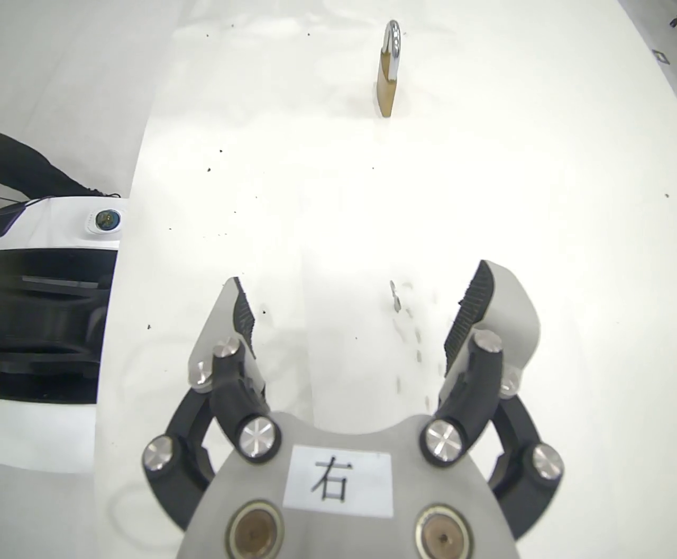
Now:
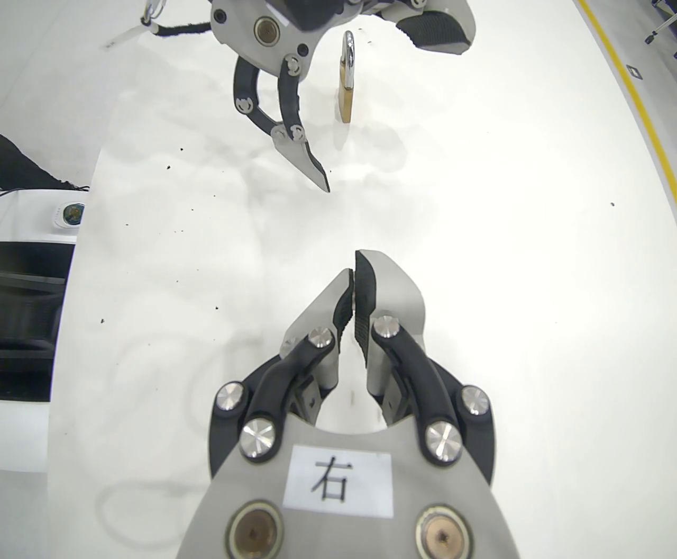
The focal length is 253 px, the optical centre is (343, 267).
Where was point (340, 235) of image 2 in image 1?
[385, 231]
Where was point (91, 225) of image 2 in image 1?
[134, 229]
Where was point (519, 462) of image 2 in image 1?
[584, 470]
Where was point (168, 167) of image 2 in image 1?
[208, 169]
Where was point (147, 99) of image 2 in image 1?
[183, 101]
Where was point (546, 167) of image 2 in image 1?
[601, 157]
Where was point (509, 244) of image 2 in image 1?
[569, 239]
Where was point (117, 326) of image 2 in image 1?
[163, 331]
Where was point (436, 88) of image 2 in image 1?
[479, 77]
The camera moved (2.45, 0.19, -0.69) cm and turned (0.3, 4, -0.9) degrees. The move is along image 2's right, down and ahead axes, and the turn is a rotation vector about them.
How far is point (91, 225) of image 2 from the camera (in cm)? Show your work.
Match in image 1: (134, 229)
Lens distortion: too large to triangulate
Estimated depth ~ 20.4 cm
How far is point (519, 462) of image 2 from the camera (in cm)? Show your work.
Match in image 1: (584, 470)
Lens distortion: too large to triangulate
Estimated depth ~ 17.1 cm
